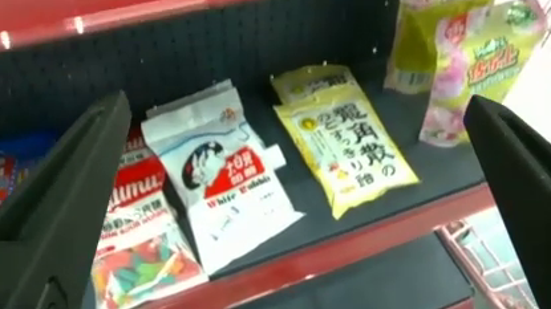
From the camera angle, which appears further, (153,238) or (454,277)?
(454,277)

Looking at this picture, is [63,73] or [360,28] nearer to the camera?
[63,73]

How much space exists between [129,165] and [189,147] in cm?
8.0

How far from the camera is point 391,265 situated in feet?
3.084

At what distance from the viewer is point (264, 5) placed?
0.596 m

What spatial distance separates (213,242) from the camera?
52.1 centimetres

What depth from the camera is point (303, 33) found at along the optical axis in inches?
26.06

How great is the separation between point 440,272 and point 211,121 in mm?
626

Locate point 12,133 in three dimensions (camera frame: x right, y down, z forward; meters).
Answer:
(-0.365, -0.029, 0.592)

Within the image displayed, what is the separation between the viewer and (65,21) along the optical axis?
0.189 meters

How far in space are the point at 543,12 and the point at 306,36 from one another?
0.321m

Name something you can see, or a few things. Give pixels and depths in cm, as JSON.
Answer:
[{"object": "snack bags", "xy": [222, 181], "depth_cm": 54.8}]

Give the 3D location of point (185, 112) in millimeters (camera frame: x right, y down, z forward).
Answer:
(-123, -57, 585)

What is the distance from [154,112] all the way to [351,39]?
33.6 centimetres

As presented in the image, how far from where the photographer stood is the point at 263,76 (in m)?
0.699

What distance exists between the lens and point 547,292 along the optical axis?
0.094 m

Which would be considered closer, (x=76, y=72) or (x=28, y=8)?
(x=28, y=8)

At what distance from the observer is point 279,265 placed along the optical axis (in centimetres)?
53.3
